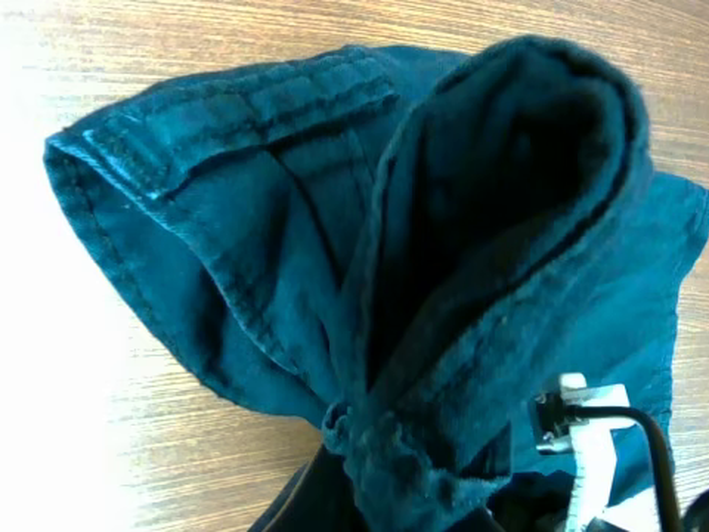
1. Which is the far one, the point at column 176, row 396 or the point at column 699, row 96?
point at column 699, row 96
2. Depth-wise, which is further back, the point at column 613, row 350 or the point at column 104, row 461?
point at column 613, row 350
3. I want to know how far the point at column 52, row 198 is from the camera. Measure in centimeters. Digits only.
25.7
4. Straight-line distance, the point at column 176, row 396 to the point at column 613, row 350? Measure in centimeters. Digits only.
31.7
